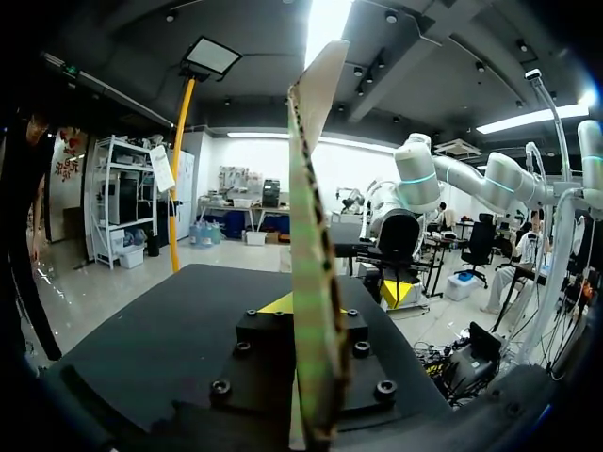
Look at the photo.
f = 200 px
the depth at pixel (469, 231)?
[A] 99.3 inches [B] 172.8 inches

B

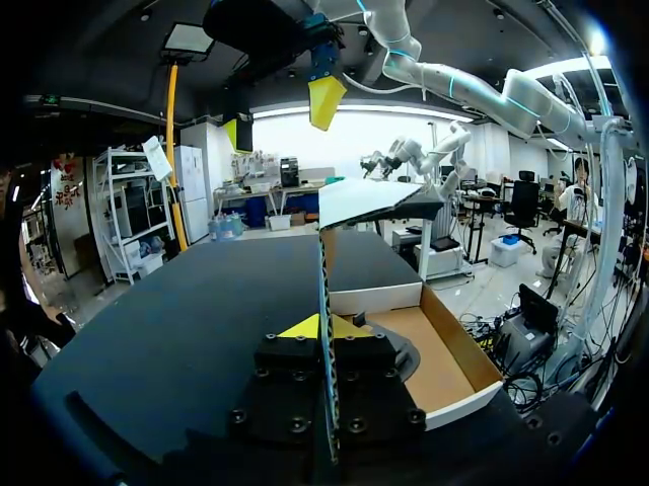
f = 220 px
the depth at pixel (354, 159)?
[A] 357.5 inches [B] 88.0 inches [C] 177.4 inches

C

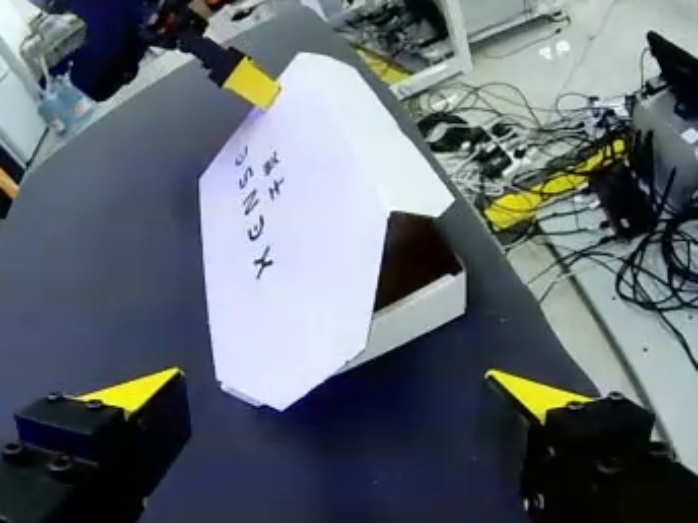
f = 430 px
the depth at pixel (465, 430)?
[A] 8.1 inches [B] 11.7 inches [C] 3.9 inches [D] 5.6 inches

A

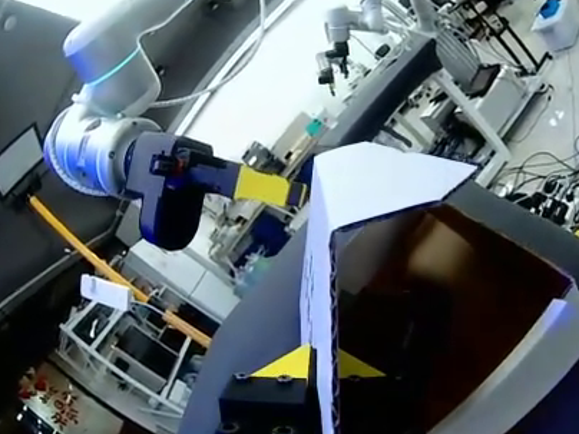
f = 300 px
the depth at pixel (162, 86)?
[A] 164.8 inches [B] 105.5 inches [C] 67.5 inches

A

